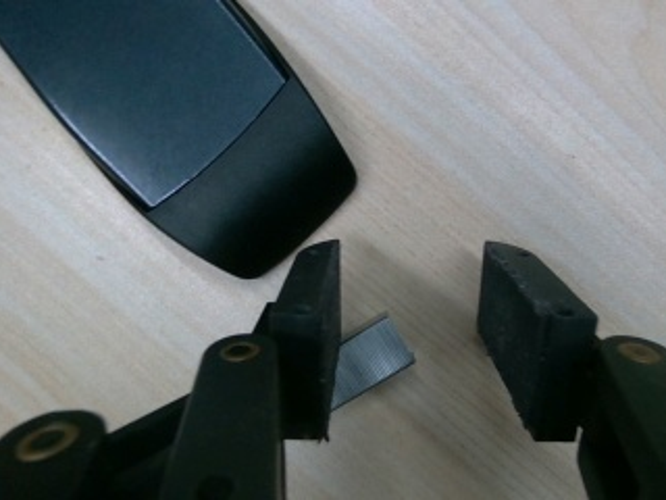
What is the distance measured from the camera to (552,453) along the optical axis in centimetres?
10.7

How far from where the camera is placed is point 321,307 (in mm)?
73

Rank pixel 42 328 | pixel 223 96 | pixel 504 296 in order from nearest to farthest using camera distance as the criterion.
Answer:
1. pixel 504 296
2. pixel 223 96
3. pixel 42 328

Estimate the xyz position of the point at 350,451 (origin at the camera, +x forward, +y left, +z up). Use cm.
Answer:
(11.3, -0.5, -5.1)

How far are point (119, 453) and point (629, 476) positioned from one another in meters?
0.069

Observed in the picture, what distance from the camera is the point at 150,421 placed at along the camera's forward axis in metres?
0.066

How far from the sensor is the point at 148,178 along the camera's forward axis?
105 mm

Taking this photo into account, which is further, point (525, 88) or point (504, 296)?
point (525, 88)

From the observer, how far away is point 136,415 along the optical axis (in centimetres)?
12.0

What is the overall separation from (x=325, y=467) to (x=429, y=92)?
3.84 inches

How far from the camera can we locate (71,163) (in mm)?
122

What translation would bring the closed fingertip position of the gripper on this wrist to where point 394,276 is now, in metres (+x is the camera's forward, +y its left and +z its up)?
(0.000, 0.003, 0.002)

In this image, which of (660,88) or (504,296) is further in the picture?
(660,88)

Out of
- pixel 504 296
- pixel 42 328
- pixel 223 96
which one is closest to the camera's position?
pixel 504 296

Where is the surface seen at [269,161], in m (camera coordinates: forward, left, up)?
(0.103, 0.014, 0.020)

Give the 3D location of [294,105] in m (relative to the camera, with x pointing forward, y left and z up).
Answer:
(0.101, 0.008, 0.032)

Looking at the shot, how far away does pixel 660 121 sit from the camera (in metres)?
0.103

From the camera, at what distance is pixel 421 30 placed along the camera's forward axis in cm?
11.0

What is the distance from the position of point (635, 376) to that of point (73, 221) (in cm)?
12.8

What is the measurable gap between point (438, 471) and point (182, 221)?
8.6 centimetres

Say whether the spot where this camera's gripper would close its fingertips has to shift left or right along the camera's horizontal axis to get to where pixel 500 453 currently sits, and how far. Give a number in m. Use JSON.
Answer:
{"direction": "right", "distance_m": 0.023}

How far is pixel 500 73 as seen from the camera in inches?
4.25

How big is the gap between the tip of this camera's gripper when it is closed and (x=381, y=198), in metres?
0.022

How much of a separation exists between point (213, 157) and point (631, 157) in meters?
0.099

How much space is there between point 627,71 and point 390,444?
109 mm

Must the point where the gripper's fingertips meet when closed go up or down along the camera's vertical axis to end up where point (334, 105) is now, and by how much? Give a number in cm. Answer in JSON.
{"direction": "up", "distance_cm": 4.5}
